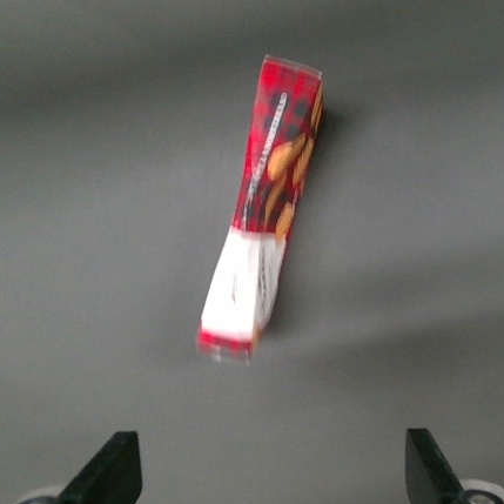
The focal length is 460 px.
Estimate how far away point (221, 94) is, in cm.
40.3
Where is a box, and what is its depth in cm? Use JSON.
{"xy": [266, 223], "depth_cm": 34.0}
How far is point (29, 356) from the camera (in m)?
0.442
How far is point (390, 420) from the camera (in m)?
0.443
